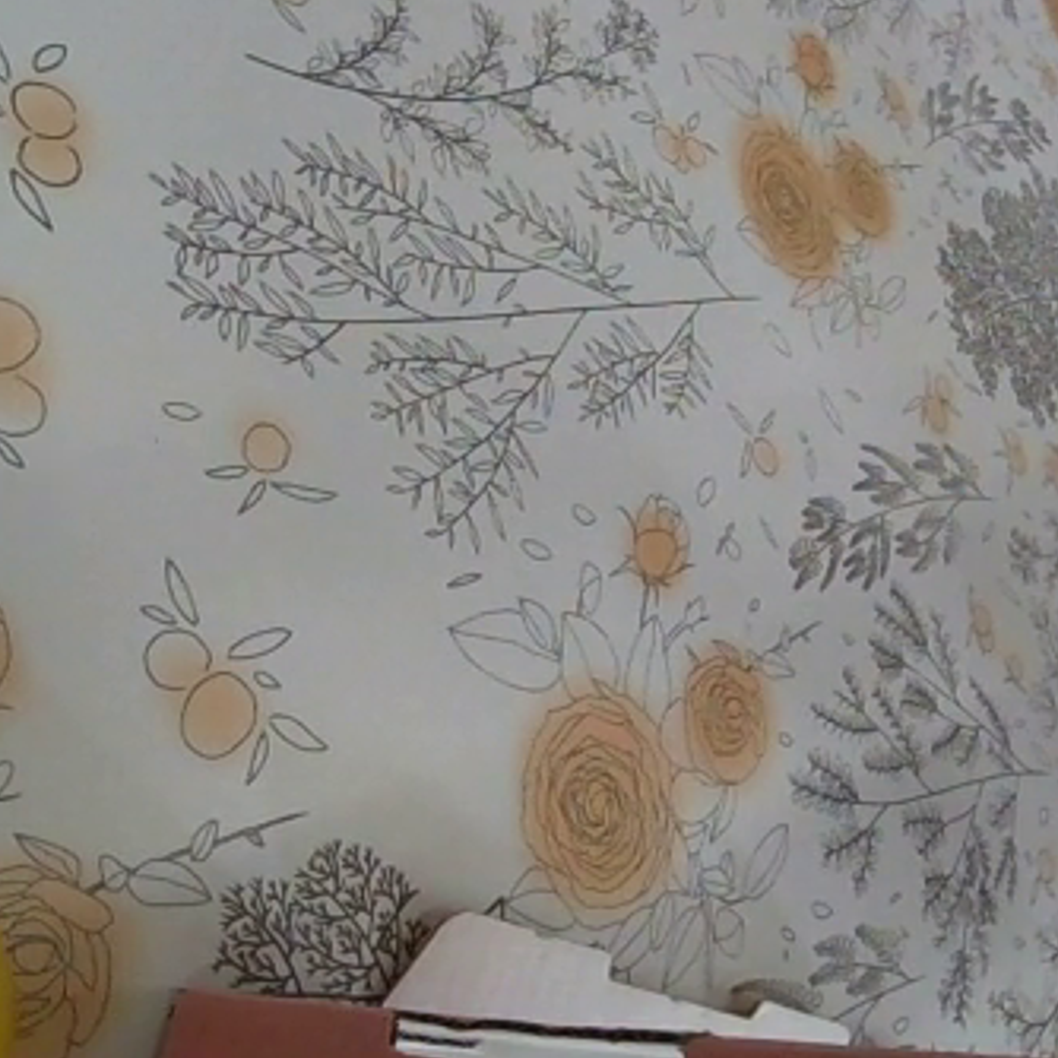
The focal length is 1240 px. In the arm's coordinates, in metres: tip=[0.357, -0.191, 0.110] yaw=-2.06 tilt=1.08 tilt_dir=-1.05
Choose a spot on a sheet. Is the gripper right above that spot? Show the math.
Sheet: pixel (372, 334)
Spot straight below the gripper: (94, 974)
Offset right in the picture ≈ 0.032 m
Offset up in the picture ≈ 0.104 m
Picture right, in the arm's axes = (cos(yaw), sin(yaw)) = (cos(-2.06), sin(-2.06)) = (-0.470, -0.883)
Picture up, in the arm's axes = (-sin(yaw), cos(yaw)) = (0.883, -0.470)
Move = offset right · picture right + offset up · picture up = 0.032 · (-0.470, -0.883) + 0.104 · (0.883, -0.470) = (0.077, -0.077) m
New position = tip + move = (0.357, -0.191) + (0.077, -0.077) = (0.434, -0.268) m
Distance to move = √(0.077² + (-0.077)²) = 0.109 m
Lined up (within 0.02 m)? 0.109 ≥ 0.02, so no
